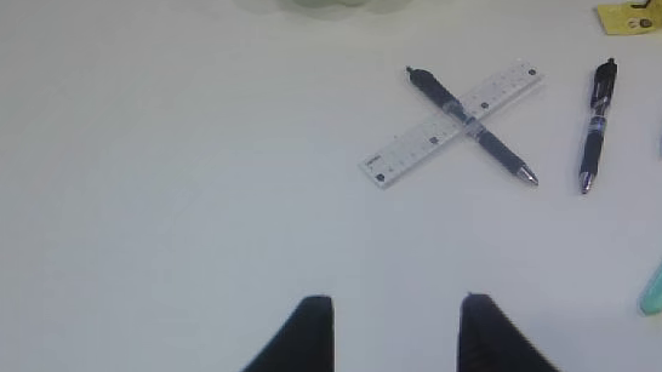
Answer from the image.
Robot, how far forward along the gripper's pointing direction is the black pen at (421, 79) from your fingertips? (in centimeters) 37.3 cm.
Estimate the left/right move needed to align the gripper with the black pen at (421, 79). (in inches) 0.9 in right.
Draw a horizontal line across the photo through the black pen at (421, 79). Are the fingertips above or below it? Below.
